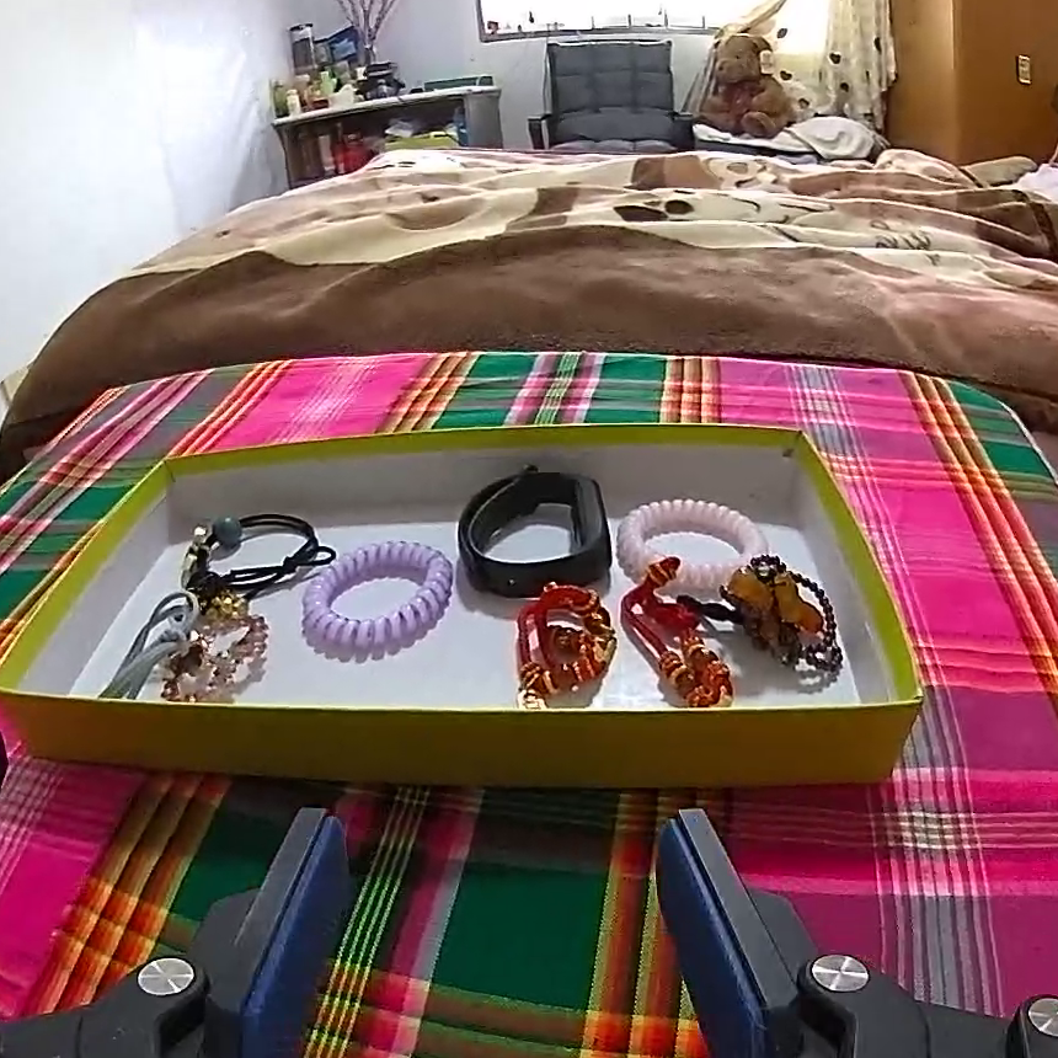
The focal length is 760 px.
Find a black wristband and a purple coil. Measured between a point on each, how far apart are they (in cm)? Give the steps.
Black wristband: pixel (511, 498), depth ≈ 29.3 cm
Purple coil: pixel (394, 560), depth ≈ 27.8 cm
Gap across the image ≈ 5.1 cm
Depth gap = 29.3 − 27.8 = 1.5 cm
Straight-line distance = √(gap across the image² + depth gap²) = √(5.1² + 1.5²) = 5.3 cm
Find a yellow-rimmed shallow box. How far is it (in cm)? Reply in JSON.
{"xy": [422, 715], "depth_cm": 18.4}
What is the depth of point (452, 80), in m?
2.311
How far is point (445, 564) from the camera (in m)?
0.269
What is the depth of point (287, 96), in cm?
214.8
